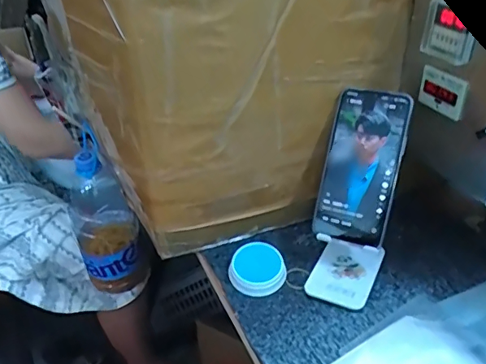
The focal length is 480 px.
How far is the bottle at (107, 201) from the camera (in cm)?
78.6
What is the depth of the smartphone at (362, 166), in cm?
51.7
